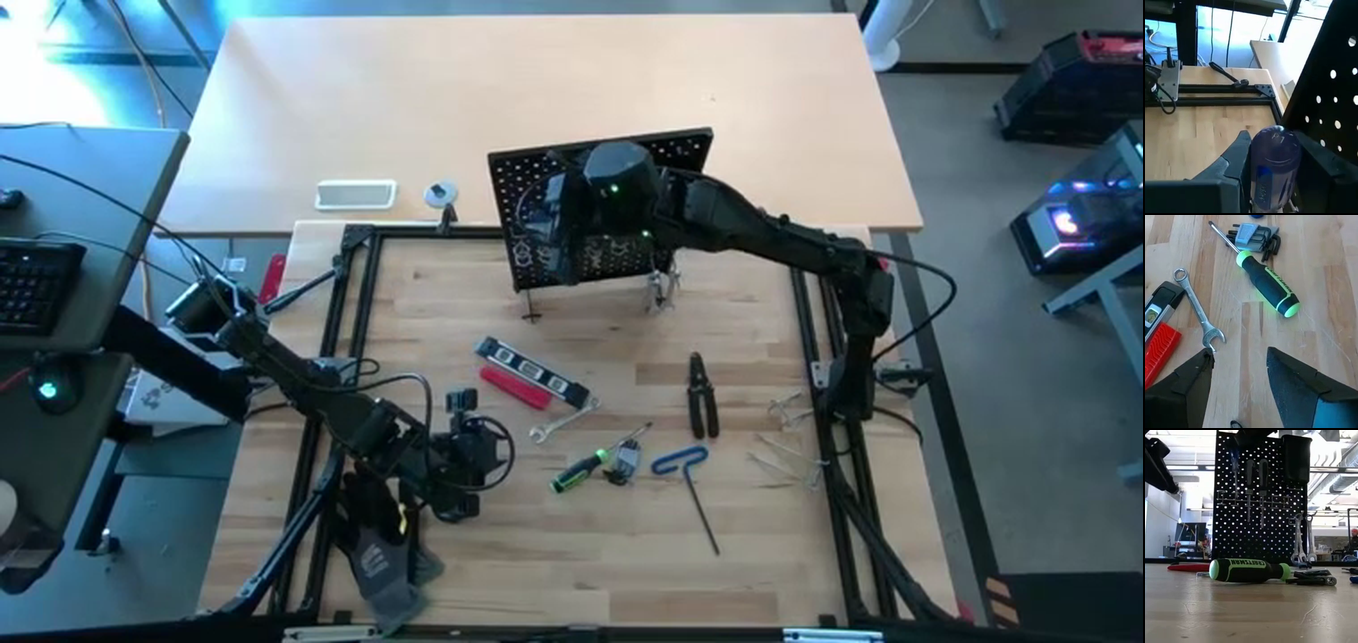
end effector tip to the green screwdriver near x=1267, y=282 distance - 0.141 m
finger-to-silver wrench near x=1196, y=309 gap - 0.166 m
